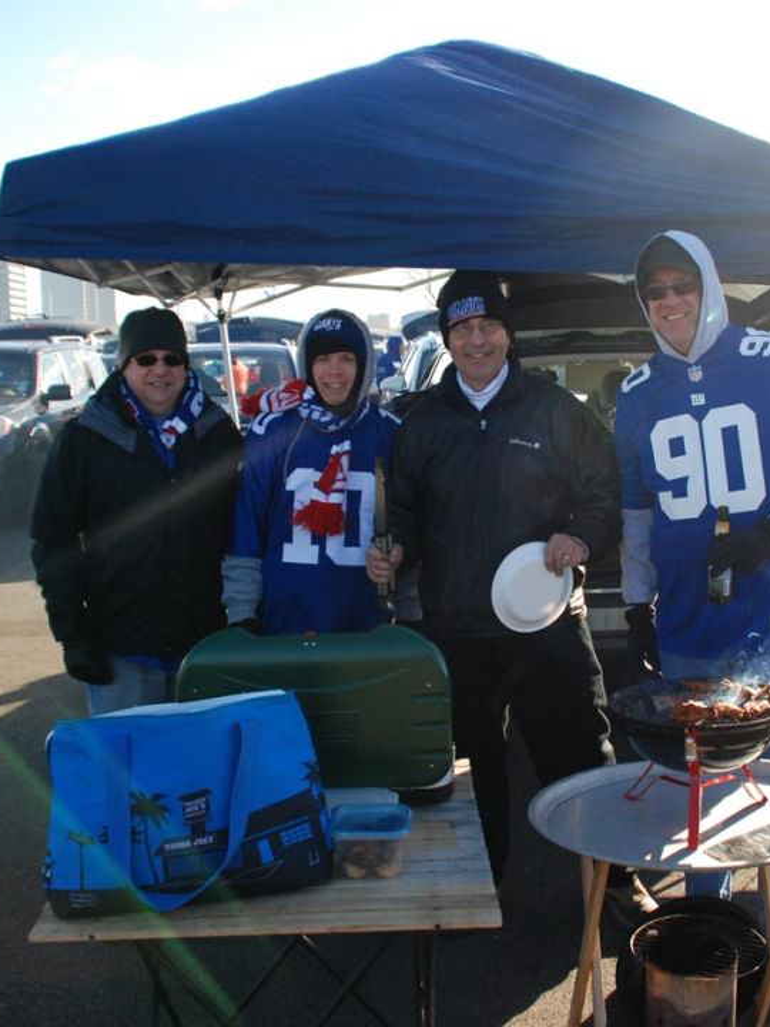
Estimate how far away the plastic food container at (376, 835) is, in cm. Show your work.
Opposite edges: (332, 830), (411, 830)
True size ≈ 18.1 cm
Size in pixels = 411 - 332 = 79 px
Focal length ≈ 1090 px
Distance = focal length · true size / size in pixels = 1090 · 18.1 / 79 = 249.7 cm
